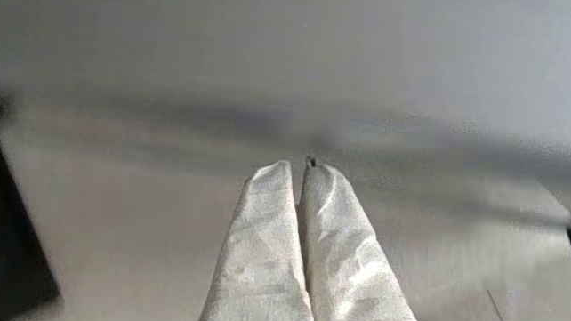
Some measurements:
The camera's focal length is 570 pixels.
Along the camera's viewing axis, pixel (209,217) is 38.6cm out.
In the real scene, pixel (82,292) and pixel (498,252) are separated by 28.2cm, point to point.
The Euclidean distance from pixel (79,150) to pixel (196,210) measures 9.5cm.
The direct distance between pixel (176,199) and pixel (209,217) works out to 2.6cm.
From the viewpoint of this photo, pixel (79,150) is 39.8cm away.
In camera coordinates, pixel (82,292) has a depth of 39.1cm.
